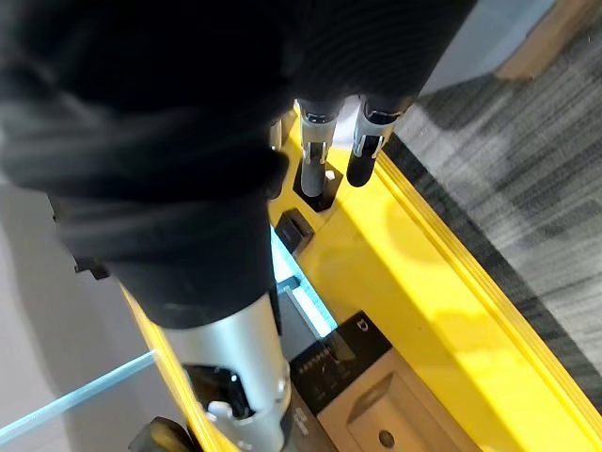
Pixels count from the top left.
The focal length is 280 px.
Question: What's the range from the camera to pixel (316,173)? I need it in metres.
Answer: 0.174 m

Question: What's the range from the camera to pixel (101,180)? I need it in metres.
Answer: 0.051 m

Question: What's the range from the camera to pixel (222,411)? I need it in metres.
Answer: 0.096 m

